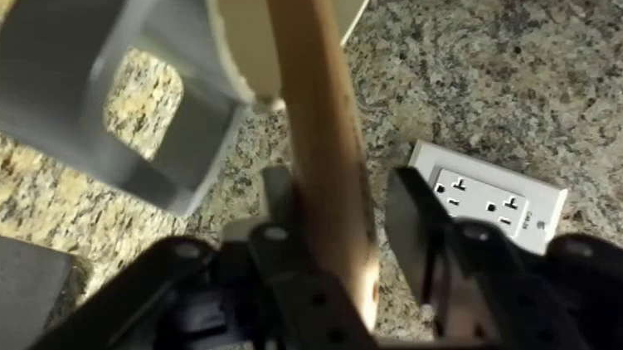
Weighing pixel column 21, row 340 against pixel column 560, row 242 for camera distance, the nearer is pixel column 560, row 242.
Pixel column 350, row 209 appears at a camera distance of 141 millimeters.
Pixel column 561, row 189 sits 484 millimeters from the camera.
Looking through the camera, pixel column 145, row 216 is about 394 millimeters away.
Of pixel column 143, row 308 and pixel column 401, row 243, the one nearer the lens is pixel column 143, row 308.
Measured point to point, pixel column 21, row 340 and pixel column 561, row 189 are 394 millimeters apart.
